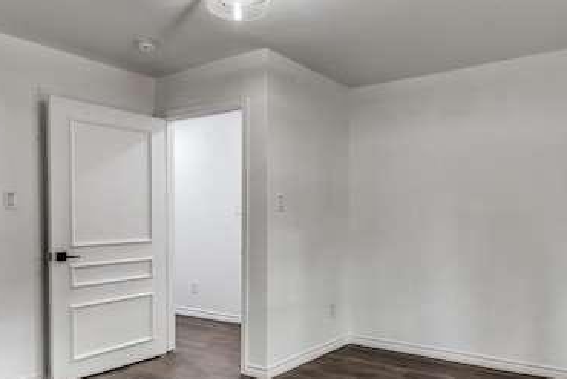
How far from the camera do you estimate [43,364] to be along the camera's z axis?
344cm

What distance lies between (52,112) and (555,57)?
3579 millimetres

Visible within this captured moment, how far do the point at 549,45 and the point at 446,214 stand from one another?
1424 mm

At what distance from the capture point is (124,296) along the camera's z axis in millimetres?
3827

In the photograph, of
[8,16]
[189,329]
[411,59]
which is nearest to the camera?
[8,16]

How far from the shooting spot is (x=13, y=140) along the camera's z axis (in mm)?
3419

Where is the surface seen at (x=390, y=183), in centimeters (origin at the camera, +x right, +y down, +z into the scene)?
(95, -5, 417)

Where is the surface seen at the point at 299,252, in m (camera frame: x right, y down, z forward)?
(0.14, 0.51, 3.79)

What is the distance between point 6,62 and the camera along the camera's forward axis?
3.41 meters

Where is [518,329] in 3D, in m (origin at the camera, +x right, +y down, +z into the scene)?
(1.78, 1.06, 3.39)

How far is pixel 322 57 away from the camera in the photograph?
367cm

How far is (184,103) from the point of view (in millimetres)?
4057

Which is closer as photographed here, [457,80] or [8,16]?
[8,16]

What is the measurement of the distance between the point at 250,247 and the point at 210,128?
8.37 feet

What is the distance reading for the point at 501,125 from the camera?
3582 millimetres

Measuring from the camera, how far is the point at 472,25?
9.78 ft

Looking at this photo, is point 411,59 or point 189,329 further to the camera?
point 189,329

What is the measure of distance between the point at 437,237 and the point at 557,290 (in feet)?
3.22

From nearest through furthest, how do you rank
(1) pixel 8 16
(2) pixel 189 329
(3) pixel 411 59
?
(1) pixel 8 16 < (3) pixel 411 59 < (2) pixel 189 329

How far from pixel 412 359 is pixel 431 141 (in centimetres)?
183

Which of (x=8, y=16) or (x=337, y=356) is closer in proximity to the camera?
(x=8, y=16)

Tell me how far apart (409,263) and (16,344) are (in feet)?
9.89

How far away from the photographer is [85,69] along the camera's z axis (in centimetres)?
383
